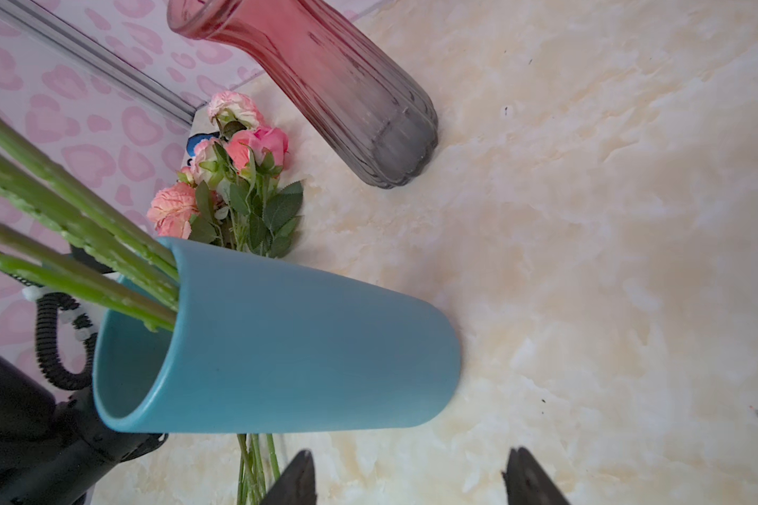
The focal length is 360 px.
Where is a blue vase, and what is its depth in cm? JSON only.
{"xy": [297, 350], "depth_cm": 16.0}
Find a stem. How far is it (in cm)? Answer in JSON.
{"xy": [99, 210], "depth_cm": 11.8}
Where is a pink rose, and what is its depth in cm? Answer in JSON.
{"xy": [173, 206], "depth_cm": 46.5}
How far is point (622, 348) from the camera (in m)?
0.23
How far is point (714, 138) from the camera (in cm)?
23.8
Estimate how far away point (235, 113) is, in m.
0.51
